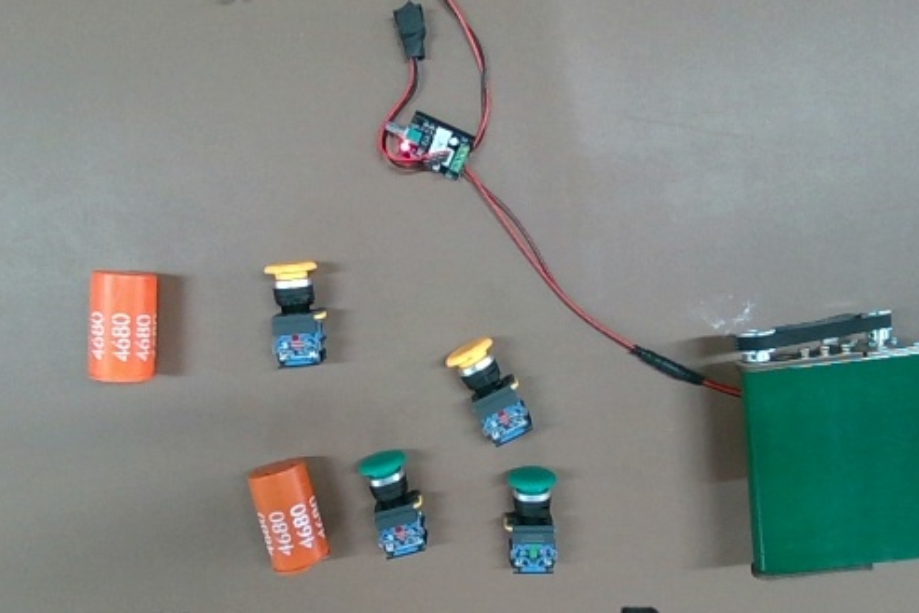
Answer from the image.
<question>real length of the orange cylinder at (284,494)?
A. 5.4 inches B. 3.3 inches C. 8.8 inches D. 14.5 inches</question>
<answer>B</answer>
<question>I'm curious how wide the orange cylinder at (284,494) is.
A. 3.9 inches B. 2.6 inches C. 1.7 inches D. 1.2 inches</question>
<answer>C</answer>
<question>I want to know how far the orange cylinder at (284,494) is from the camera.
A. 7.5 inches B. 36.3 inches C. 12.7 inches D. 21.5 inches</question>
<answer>D</answer>
